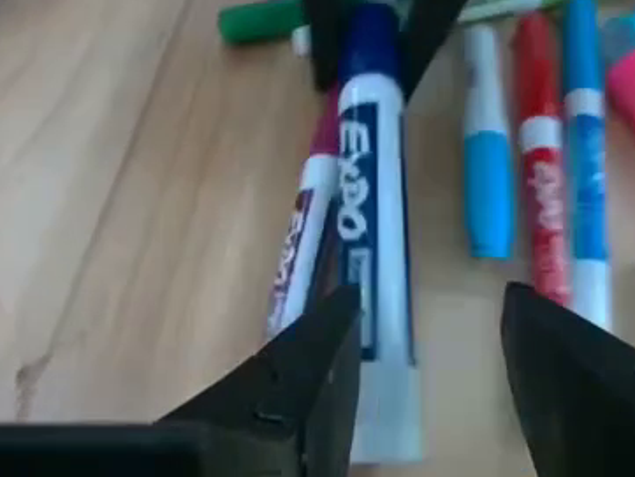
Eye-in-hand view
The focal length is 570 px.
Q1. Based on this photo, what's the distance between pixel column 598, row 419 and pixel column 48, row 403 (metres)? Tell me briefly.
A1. Somewhere around 0.112 m.

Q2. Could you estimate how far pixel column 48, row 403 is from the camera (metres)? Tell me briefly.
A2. Somewhere near 0.130 m.

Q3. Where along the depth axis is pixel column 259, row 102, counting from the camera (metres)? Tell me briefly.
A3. 0.169 m or so.

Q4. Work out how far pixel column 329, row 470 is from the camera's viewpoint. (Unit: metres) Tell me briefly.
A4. Estimated at 0.076 m.

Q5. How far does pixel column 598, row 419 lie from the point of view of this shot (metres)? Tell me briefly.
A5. 0.067 m or so.

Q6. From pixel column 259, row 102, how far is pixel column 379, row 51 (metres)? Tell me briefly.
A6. Approximately 0.041 m.

